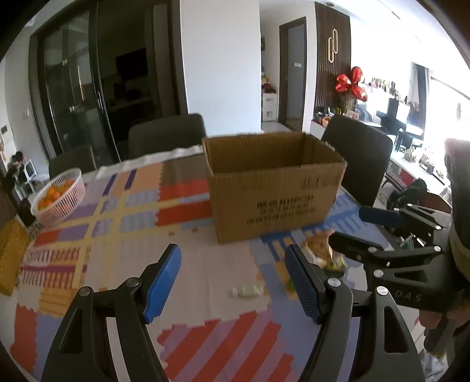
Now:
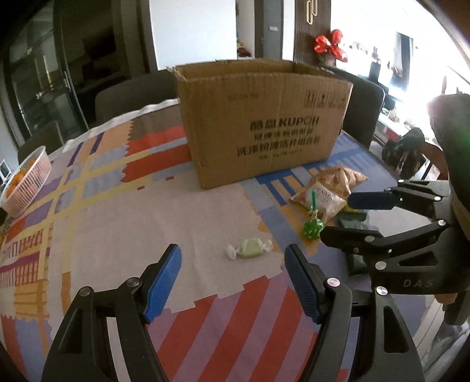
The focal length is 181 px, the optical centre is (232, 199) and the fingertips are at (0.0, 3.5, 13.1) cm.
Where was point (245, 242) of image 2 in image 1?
[245, 287]
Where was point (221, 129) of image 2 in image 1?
[235, 208]
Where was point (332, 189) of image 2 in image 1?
[318, 252]
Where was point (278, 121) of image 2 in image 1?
[279, 201]
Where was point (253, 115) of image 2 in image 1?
[259, 198]
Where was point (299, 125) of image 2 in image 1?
[296, 202]
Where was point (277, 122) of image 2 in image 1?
[278, 202]
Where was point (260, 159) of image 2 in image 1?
[265, 225]
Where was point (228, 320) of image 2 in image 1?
[225, 336]
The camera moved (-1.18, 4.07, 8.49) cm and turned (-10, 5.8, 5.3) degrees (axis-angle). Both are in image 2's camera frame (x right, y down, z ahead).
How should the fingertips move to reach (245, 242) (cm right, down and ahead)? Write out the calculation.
Same point in image 1: (245, 287)
Lens distortion: too large to triangulate
Depth: about 18.9 cm
Right of the camera = (x - centre x) * depth / focal length = (245 - 232) * 18.9 / 181 = 1.4 cm
Down from the camera = (y - centre y) * depth / focal length = (242 - 199) * 18.9 / 181 = 4.5 cm
Offset = (right, down, depth) - fingertips = (1.4, 4.5, 18.9) - (0.0, 3.5, 13.1) = (1.4, 1.0, 5.8) cm
Is that point where the fingertips would close? no
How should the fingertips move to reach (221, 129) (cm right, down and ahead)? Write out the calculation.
Same point in image 1: (235, 208)
Lens distortion: too large to triangulate
Depth: about 18.2 cm
Right of the camera: about -1.2 cm
Down from the camera: about -7.5 cm
Offset = (right, down, depth) - fingertips = (-1.2, -7.5, 18.2) - (0.0, 3.5, 13.1) = (-1.2, -11.0, 5.1) cm
Is that point where the fingertips would close? no
